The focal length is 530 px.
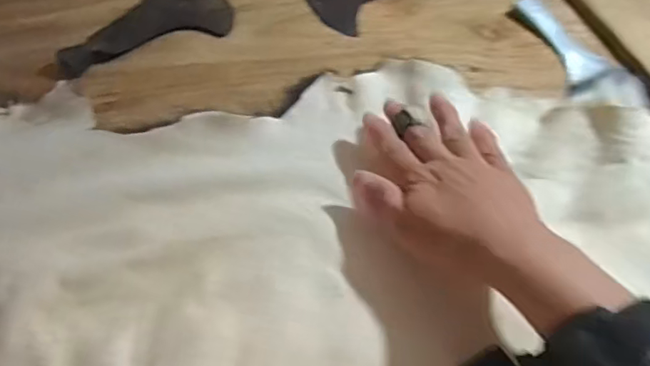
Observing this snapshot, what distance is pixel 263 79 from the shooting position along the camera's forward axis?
1.534 ft

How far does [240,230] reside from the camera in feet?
1.21

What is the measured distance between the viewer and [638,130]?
0.41 metres

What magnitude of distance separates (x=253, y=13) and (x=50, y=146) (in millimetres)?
235

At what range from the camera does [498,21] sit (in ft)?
1.74

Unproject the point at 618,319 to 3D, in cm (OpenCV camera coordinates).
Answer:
(12.5, 6.1, 26.7)

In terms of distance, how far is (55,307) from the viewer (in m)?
0.30

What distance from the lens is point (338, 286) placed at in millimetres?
348

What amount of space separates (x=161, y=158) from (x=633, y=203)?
0.32 metres

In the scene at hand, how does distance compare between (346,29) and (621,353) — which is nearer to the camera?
(621,353)

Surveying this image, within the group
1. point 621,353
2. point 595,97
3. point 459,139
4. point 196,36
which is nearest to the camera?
point 621,353

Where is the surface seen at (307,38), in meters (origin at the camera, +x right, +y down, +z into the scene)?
(-0.021, -0.132, 0.496)

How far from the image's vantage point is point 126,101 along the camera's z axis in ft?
1.40

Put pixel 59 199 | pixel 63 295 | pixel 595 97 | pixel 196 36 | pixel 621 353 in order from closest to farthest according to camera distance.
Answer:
pixel 621 353 → pixel 63 295 → pixel 59 199 → pixel 595 97 → pixel 196 36

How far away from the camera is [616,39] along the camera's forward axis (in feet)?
1.69

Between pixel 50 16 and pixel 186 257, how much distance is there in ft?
1.03

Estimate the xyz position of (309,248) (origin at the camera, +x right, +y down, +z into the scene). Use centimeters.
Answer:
(-1.4, 4.5, 36.5)

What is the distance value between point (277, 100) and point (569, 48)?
0.26m

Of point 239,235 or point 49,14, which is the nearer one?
point 239,235

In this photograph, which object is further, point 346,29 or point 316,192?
point 346,29

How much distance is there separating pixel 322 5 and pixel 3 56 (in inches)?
11.96

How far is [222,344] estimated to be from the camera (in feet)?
1.02

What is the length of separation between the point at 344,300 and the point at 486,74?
0.26 meters
